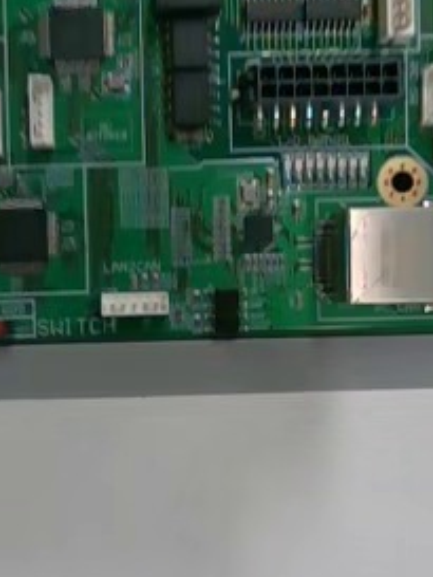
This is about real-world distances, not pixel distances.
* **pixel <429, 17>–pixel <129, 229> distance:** 66 mm
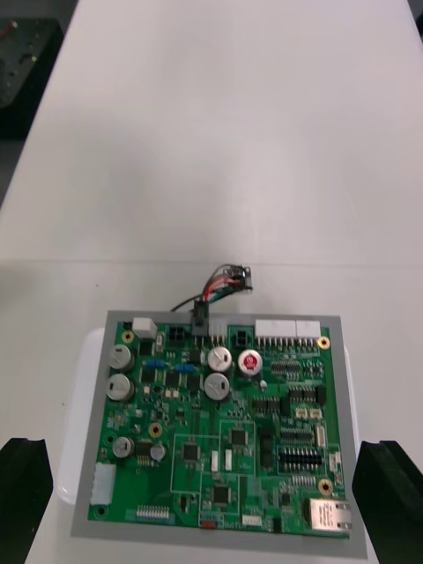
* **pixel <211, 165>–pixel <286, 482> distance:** 457 mm
